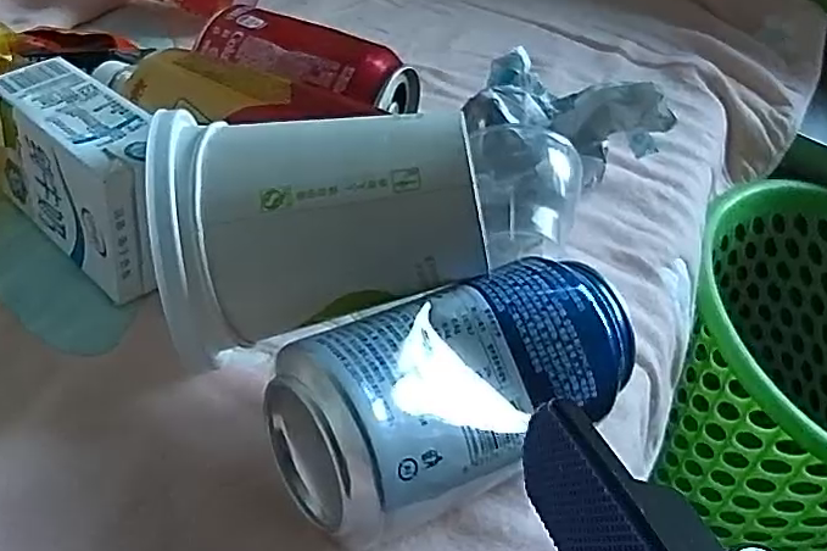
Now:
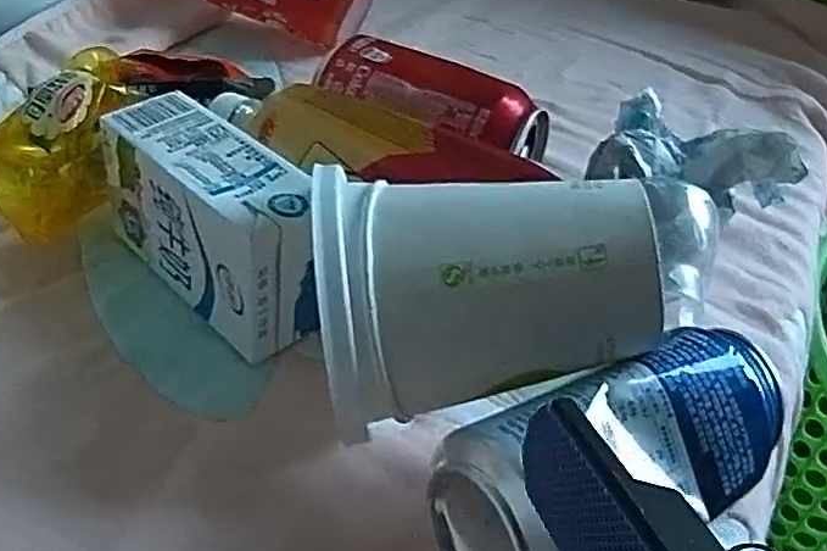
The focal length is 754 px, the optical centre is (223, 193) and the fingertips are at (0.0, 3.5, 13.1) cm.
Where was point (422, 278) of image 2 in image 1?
[244, 204]
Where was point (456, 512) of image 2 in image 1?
[290, 428]
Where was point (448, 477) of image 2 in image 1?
[276, 390]
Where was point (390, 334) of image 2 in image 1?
[217, 258]
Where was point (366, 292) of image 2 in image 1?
[193, 218]
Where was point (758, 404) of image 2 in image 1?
[600, 329]
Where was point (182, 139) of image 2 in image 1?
[55, 98]
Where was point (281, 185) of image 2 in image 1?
[139, 135]
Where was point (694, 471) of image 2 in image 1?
[527, 389]
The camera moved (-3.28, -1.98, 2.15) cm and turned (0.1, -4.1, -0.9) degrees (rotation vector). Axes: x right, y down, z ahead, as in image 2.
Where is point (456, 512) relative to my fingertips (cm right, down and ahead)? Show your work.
Same point in image 1: (290, 428)
Lens distortion: too large to triangulate
Estimated depth ≈ 18.9 cm
Right of the camera ≈ 6.5 cm
Down from the camera ≈ 8.9 cm
From the fingertips = (right, down, depth) − fingertips = (6.5, 8.9, 18.9) − (0.0, 3.5, 13.1) = (6.5, 5.4, 5.8) cm
If I closed now, would that point be between the fingertips? no
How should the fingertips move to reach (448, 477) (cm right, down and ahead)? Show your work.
Same point in image 1: (276, 390)
Lens distortion: too large to triangulate
Estimated depth ≈ 19.0 cm
Right of the camera ≈ 6.2 cm
Down from the camera ≈ 7.8 cm
From the fingertips = (right, down, depth) − fingertips = (6.2, 7.8, 19.0) − (0.0, 3.5, 13.1) = (6.2, 4.3, 5.9) cm
If I closed now, would that point be between the fingertips? no
